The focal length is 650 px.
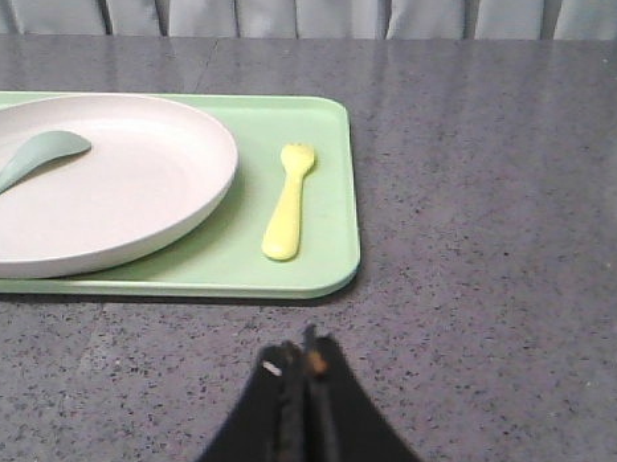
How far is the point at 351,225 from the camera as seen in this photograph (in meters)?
0.415

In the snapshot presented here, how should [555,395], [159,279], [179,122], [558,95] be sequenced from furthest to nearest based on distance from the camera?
[558,95] > [179,122] > [159,279] > [555,395]

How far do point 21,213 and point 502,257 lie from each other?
309mm

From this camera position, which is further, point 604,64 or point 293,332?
point 604,64

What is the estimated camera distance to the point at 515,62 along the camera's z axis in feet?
2.240

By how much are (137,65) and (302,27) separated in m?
0.200

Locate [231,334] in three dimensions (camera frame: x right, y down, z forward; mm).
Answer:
(-41, 55, 345)

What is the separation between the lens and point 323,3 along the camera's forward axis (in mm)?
735

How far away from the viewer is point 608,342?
0.345 meters

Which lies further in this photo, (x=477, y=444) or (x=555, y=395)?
(x=555, y=395)

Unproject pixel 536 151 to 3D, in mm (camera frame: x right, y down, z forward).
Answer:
(179, -62, 518)

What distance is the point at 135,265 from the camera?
384 millimetres

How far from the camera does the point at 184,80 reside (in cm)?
63.5

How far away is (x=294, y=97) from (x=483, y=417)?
345 mm

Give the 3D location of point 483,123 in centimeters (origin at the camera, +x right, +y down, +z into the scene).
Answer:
(14.9, -9.2, 56.1)

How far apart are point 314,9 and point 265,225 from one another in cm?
40.1

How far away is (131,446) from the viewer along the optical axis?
0.286 m

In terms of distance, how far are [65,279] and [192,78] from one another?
0.325 meters

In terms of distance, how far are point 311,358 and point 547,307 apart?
292 mm

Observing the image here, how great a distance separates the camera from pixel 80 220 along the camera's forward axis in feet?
1.386

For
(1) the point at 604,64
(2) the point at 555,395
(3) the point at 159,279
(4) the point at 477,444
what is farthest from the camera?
(1) the point at 604,64

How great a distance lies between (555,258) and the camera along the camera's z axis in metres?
0.404

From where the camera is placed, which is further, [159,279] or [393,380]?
[159,279]
